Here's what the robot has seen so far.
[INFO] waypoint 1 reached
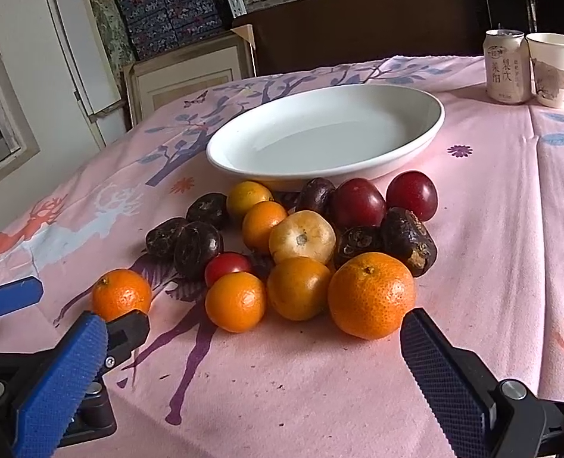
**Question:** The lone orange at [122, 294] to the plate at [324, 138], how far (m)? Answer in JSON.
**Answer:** {"result_m": 0.280}

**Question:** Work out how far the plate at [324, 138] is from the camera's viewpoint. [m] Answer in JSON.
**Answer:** {"result_m": 0.406}

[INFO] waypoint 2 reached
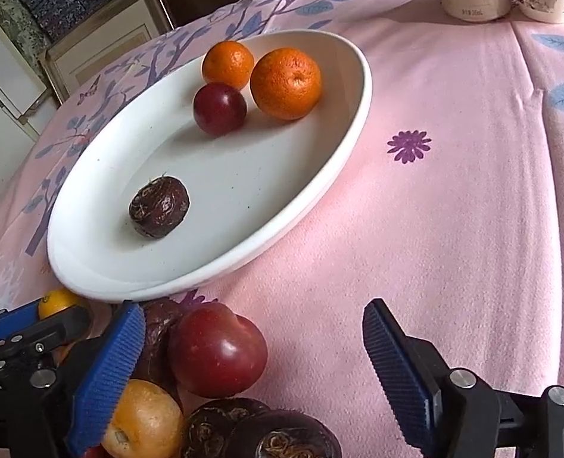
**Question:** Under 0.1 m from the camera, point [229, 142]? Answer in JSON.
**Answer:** {"result": false}

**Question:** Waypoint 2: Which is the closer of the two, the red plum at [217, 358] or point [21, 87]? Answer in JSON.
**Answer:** {"result": "red plum at [217, 358]"}

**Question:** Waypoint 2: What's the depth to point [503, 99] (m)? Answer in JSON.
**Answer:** {"result_m": 0.179}

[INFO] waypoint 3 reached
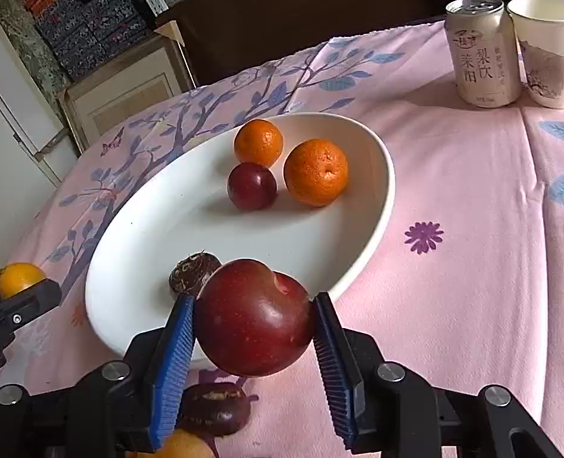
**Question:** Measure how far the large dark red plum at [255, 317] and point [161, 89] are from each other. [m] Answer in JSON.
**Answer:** {"result_m": 1.239}

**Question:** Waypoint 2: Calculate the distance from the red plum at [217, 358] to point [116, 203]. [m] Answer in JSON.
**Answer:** {"result_m": 0.193}

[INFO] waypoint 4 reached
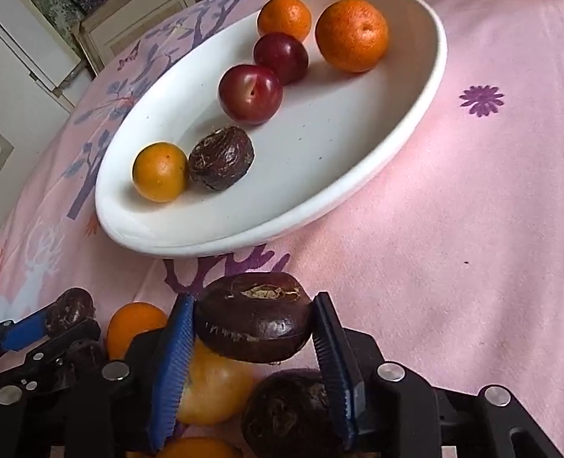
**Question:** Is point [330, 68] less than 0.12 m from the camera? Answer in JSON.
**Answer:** {"result": false}

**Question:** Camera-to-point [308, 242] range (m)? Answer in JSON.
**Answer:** {"result_m": 0.174}

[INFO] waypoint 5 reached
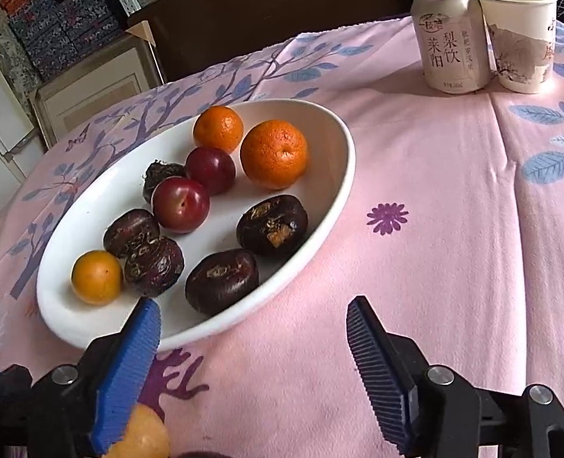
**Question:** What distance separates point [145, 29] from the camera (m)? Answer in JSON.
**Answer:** {"result_m": 1.005}

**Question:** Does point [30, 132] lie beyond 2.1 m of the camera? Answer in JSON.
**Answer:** {"result": false}

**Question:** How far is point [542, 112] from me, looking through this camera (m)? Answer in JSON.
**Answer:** {"result_m": 0.219}

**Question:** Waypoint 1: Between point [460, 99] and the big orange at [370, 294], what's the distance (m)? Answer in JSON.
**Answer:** {"result_m": 0.376}

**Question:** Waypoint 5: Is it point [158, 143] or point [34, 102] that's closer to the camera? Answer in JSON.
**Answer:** {"result": "point [158, 143]"}

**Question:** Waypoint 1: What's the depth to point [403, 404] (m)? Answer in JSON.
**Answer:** {"result_m": 0.150}

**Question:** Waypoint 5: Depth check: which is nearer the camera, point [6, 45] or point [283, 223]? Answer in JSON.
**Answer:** {"result": "point [283, 223]"}

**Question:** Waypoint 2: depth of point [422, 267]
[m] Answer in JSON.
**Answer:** {"result_m": 0.151}

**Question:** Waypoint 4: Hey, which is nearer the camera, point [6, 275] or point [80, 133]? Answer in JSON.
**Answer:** {"result": "point [6, 275]"}

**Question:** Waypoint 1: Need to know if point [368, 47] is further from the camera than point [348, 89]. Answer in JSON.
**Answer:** {"result": true}

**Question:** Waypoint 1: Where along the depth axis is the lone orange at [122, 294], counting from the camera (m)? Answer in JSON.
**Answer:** {"result_m": 0.225}

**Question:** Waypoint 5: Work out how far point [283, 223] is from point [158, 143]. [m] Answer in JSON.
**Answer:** {"result_m": 0.212}

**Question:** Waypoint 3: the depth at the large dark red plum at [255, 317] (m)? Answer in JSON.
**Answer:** {"result_m": 0.107}

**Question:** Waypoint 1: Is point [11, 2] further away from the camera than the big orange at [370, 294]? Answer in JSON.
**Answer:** {"result": true}

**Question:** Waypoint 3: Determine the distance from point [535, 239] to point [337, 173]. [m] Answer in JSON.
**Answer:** {"result_m": 0.139}

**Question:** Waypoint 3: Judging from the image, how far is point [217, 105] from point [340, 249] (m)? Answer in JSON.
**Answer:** {"result_m": 0.352}

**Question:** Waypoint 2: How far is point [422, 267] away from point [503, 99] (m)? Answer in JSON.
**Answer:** {"result_m": 0.120}

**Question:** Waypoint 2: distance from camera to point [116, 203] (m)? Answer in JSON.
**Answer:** {"result_m": 0.273}

